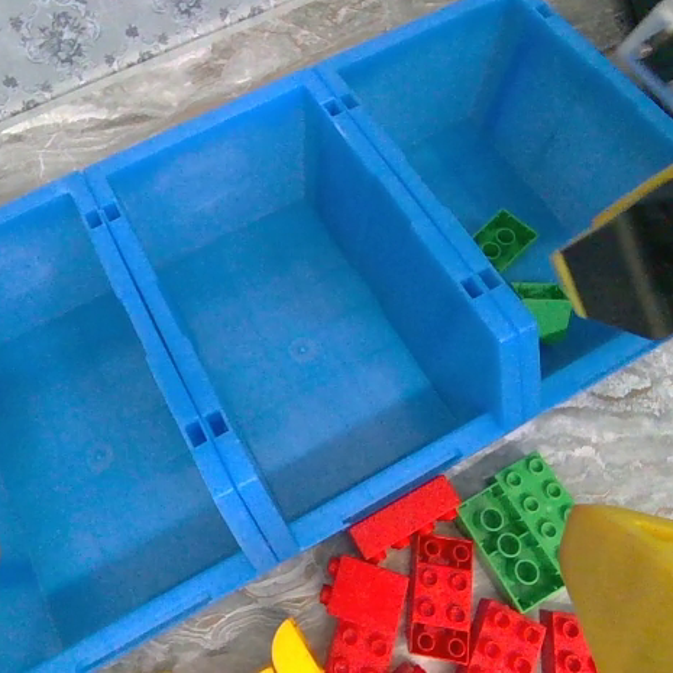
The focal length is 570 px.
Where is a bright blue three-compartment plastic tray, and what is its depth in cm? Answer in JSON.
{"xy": [183, 361], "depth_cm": 27.7}
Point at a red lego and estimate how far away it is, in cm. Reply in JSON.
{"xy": [411, 514], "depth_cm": 32.0}
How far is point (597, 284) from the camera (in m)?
0.253
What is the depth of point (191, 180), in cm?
36.2
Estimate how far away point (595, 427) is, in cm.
36.1
